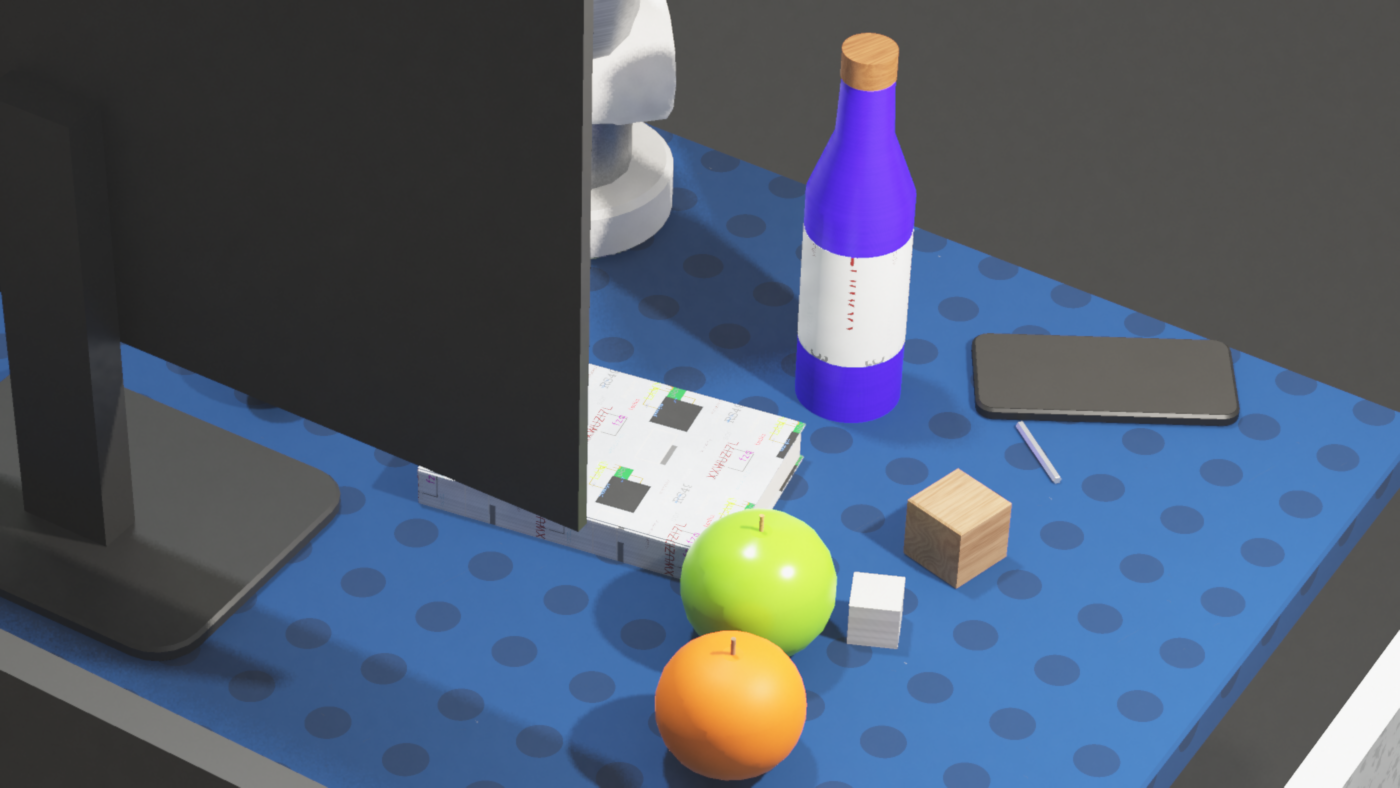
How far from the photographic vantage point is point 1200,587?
2.054 meters

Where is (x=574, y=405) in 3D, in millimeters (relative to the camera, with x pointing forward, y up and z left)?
(1828, -5, 60)

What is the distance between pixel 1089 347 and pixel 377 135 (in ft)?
1.829

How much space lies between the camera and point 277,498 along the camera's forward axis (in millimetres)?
2075

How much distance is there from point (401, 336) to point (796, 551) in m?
0.242

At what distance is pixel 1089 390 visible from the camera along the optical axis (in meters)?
2.171

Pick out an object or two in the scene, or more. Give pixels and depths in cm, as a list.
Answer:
- bottle (857,248): 207.9 cm

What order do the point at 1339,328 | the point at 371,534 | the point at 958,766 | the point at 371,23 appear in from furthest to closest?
the point at 1339,328 → the point at 371,534 → the point at 958,766 → the point at 371,23

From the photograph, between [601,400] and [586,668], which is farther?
[601,400]

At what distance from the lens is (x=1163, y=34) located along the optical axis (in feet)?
12.276

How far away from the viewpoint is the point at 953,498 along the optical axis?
2045mm

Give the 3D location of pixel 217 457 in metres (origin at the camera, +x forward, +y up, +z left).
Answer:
(2.100, -0.035, 0.264)

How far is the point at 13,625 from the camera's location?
200.4 centimetres

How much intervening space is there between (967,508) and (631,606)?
0.186m

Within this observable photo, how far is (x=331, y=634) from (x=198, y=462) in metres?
0.150

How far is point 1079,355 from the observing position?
2.196 meters

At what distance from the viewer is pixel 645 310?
2231 millimetres

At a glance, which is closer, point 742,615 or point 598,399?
point 742,615
